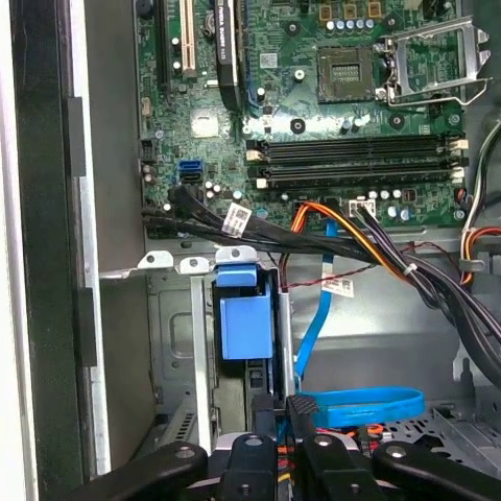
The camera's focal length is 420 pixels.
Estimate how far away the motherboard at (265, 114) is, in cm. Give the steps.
True span: about 24.4 cm
Edge pixels: (140, 114), (461, 114)
Apparent span = 461 - 140 = 321 px
Distance = focal length * true span / apparent span = 420 * 24.4 / 321 = 31.9 cm
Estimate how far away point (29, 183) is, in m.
0.159
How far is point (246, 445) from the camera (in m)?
0.111
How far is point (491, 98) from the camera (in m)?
0.309
